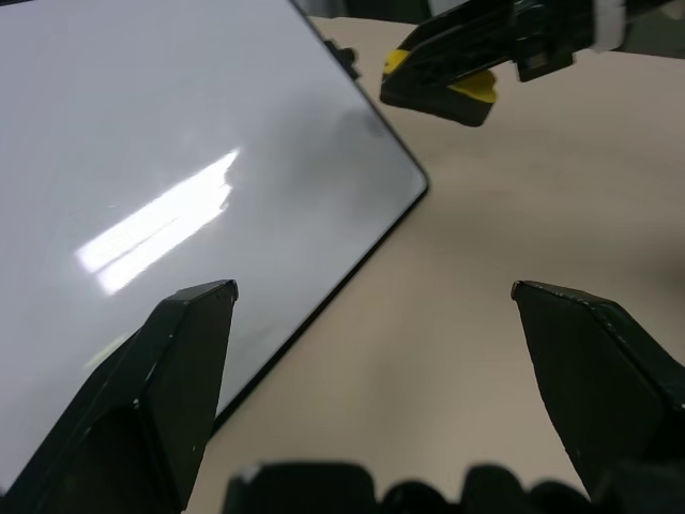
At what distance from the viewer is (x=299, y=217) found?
24.2 cm

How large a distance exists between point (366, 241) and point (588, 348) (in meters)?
0.193

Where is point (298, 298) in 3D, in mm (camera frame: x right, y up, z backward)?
(-24, -20, -229)

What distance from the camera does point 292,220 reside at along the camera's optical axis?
24.0 centimetres

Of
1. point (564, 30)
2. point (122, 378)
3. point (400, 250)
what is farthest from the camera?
point (400, 250)

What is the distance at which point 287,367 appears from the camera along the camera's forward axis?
0.200 metres

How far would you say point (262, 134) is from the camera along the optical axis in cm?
24.2

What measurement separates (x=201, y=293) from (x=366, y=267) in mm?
165

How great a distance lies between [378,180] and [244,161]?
0.092 metres

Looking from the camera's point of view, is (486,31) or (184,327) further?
(486,31)

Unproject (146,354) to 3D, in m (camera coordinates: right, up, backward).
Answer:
(-0.030, -0.014, -0.064)

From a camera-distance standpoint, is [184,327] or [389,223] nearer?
[184,327]

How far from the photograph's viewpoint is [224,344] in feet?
0.316

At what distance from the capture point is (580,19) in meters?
0.183

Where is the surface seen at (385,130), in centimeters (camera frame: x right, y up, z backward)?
(3.1, 9.2, -29.8)

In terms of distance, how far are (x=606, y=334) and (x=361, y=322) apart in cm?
15.3

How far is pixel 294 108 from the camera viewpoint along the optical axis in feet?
0.843

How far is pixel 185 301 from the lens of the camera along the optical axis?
0.077 meters

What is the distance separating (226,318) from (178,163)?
5.56 inches

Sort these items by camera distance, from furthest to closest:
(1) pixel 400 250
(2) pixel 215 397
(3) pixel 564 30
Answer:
1. (1) pixel 400 250
2. (3) pixel 564 30
3. (2) pixel 215 397

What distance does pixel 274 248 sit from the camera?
0.229m

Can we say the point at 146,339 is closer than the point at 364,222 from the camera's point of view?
Yes
